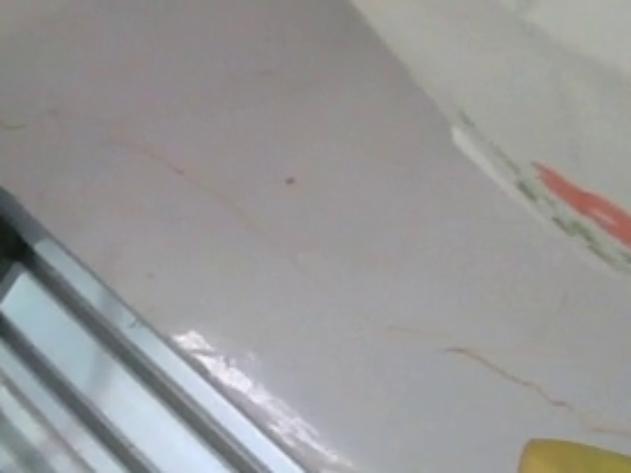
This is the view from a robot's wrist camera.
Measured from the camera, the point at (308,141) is 33.3 centimetres away.
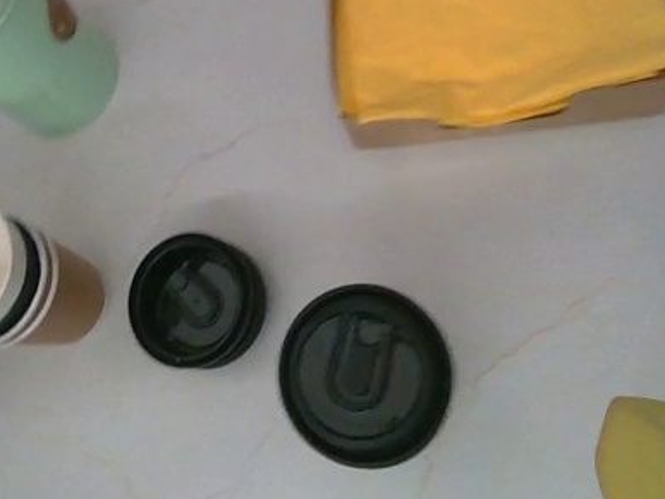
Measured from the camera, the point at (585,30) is 43.3 centimetres away.
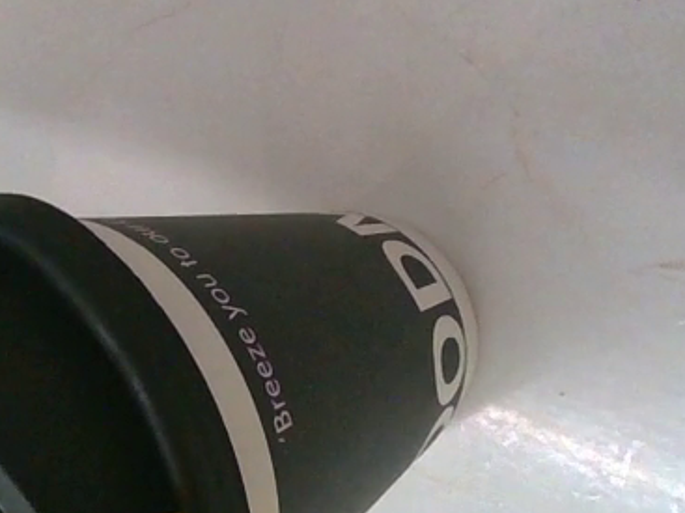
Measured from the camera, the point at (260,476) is 9.5 centimetres away.
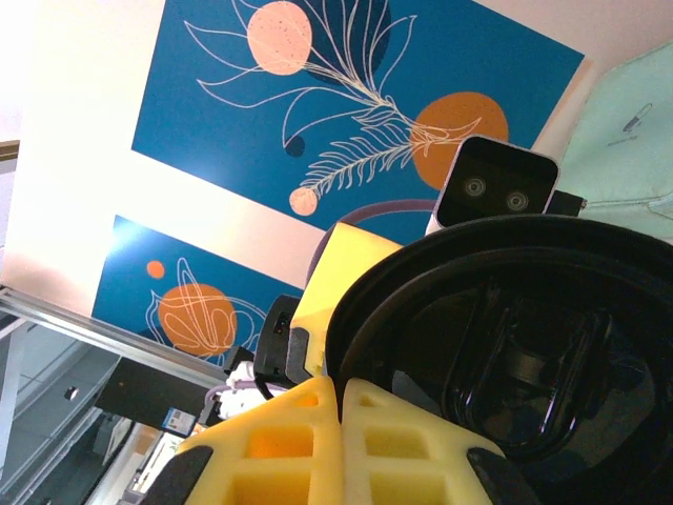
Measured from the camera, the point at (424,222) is 71.3 centimetres away.
